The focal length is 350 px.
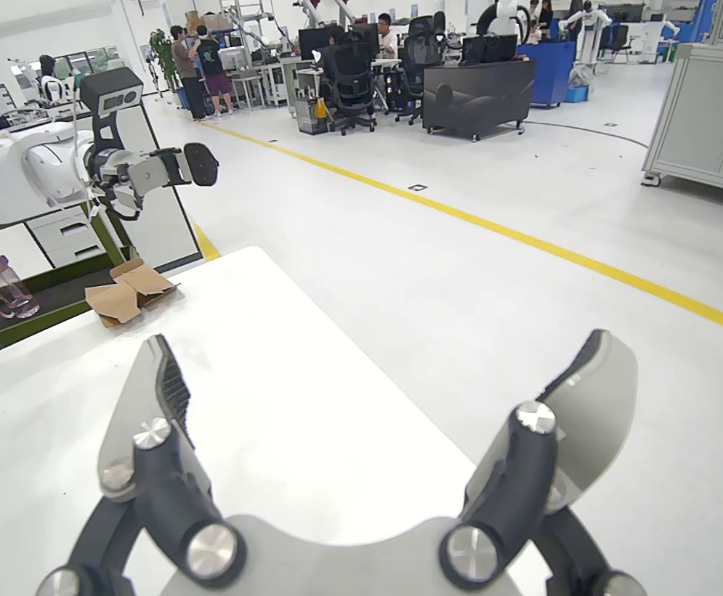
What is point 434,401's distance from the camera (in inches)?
45.91

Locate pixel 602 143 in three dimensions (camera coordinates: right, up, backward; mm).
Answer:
(2429, 1573, -3392)

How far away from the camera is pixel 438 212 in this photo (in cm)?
238.8

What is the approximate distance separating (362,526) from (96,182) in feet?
1.75

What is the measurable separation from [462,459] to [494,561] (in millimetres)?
366

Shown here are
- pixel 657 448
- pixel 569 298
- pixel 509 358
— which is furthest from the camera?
pixel 569 298

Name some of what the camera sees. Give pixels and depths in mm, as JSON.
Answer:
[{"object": "carton", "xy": [129, 291], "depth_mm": 667}, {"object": "pink bottle", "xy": [6, 284], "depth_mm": 836}]

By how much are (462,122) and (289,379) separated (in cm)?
358.3

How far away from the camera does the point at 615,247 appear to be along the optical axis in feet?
6.07

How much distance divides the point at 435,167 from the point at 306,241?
1.62m

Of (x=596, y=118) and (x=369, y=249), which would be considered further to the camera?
(x=596, y=118)

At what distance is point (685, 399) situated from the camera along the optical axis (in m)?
1.06

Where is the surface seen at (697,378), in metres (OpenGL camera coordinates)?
(1.174, -0.278, -1.117)

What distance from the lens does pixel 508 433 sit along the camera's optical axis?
7.3cm

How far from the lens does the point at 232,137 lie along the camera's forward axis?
4.22 meters

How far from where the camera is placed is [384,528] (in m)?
0.33

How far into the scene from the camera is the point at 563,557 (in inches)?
2.65

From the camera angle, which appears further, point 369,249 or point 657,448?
point 369,249
